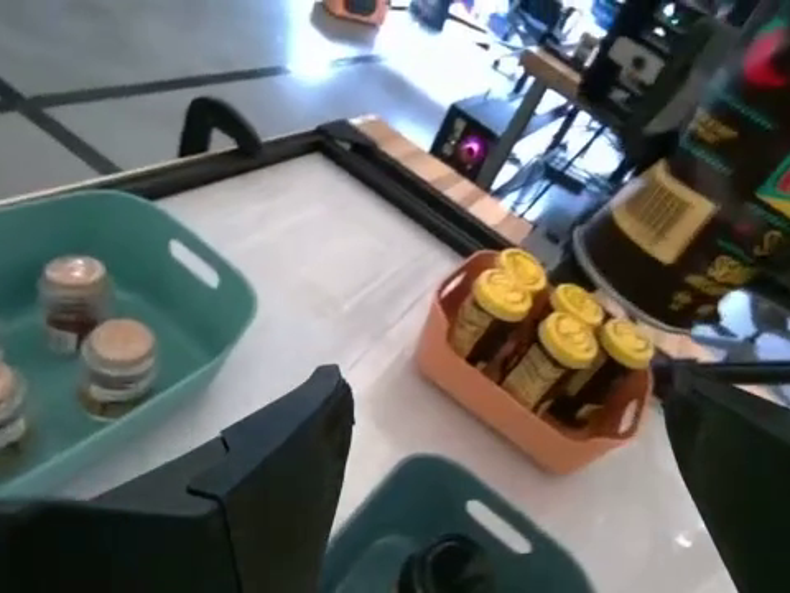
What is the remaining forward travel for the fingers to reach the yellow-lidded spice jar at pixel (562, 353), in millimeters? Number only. 281
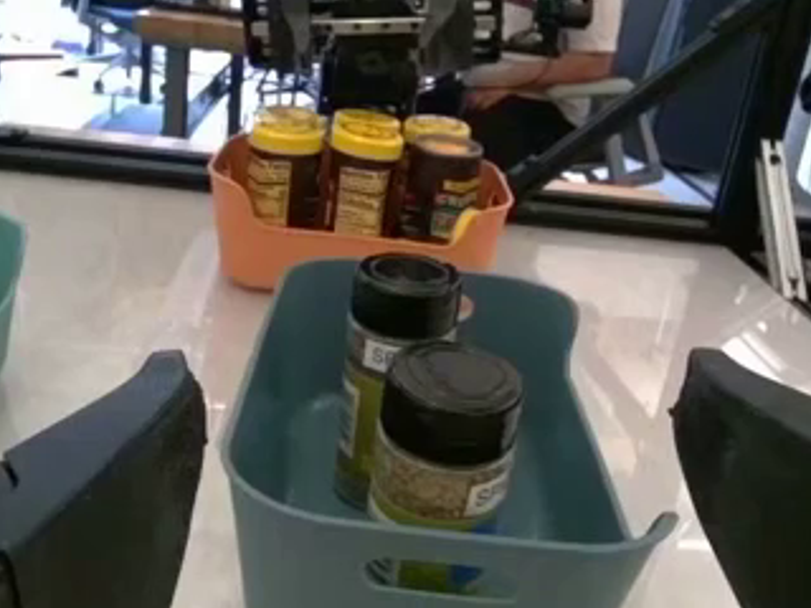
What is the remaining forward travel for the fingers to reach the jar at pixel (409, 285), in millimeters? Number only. 219
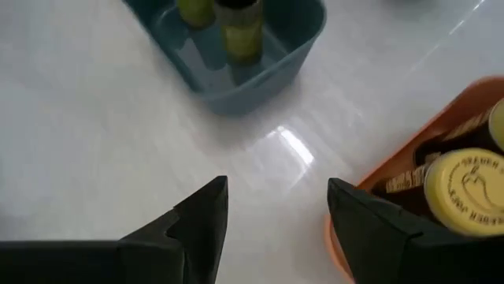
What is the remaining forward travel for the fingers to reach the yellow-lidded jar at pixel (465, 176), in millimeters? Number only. 37
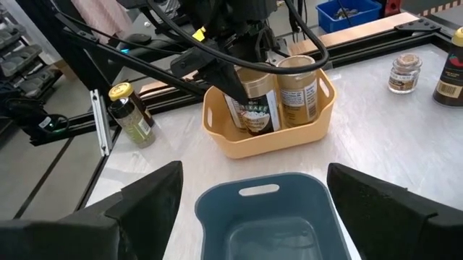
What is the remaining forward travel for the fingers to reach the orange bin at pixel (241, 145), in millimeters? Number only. 241
